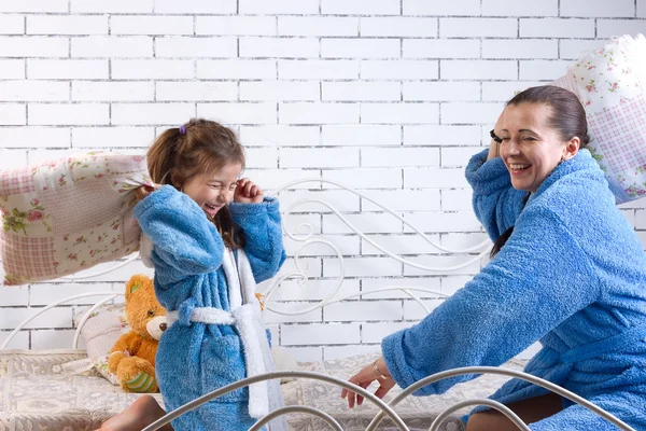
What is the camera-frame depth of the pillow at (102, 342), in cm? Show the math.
Edge pixels: (122, 303), (107, 380)
Real size across the view ≈ 23.0 cm
Size in pixels = √((122 − 107)² + (380 − 303)²) = 78 px
Focal length ≈ 1520 px
Distance = focal length × real size / size in pixels = 1520 × 23.0 / 78 = 448.2 cm
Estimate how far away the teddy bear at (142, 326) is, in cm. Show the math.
Edge pixels: (147, 275), (130, 392)
Real size across the view ≈ 33.5 cm
Size in pixels = √((147 − 130)² + (392 − 275)²) = 118 px
Distance = focal length × real size / size in pixels = 1520 × 33.5 / 118 = 431.5 cm
